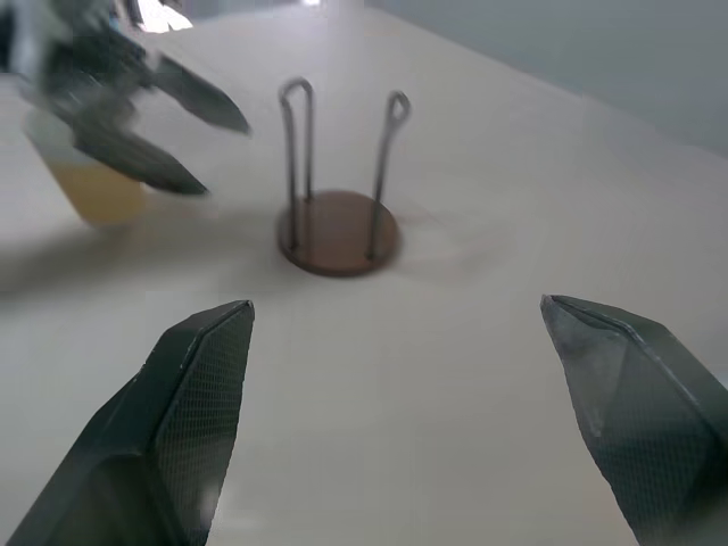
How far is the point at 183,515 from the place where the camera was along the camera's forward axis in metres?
0.064

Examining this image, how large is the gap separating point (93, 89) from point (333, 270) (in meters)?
0.196

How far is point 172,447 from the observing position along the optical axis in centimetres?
6.2

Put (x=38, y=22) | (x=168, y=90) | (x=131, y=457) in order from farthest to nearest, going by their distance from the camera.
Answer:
(x=168, y=90)
(x=38, y=22)
(x=131, y=457)

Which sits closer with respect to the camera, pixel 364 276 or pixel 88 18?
pixel 88 18

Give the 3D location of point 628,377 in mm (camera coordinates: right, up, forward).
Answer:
(44, -17, 73)

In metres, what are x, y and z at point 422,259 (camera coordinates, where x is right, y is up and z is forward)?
(0.054, 0.011, 0.383)

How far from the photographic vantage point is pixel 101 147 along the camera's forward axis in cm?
26.0

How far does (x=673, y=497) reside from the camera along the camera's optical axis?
0.210 feet

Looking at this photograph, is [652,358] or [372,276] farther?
[372,276]

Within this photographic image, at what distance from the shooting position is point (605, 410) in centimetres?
7.8

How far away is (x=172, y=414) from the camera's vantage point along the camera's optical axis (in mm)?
62

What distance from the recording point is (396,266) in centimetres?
37.4

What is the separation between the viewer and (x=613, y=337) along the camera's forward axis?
0.076 metres

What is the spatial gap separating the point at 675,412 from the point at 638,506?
0.019m

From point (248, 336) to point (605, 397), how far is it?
0.231 feet

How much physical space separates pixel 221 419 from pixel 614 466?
0.069 metres

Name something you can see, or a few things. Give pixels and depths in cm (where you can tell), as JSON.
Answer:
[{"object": "cup", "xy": [97, 188], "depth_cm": 34.5}, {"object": "holder", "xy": [339, 231]}]
